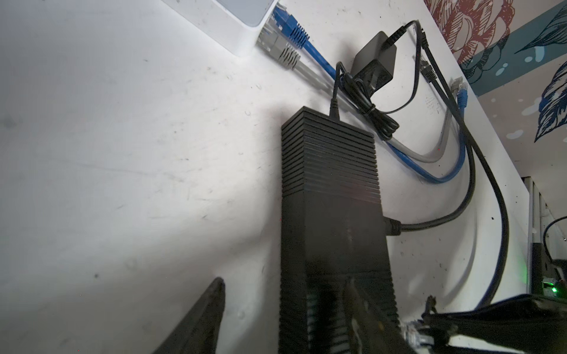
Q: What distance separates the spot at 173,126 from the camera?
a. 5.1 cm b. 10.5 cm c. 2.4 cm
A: b.
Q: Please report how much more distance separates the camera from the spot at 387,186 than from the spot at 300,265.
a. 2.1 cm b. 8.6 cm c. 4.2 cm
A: b.
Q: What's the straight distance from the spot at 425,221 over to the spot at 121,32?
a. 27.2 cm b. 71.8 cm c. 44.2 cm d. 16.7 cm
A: a.
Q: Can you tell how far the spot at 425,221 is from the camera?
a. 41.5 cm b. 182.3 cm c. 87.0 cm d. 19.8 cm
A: d.
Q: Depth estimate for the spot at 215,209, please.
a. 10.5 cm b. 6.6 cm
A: a.
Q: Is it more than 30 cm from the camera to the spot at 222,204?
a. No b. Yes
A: a.
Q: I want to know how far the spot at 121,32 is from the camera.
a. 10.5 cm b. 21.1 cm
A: a.
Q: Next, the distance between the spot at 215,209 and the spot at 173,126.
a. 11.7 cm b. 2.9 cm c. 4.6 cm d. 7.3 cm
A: c.
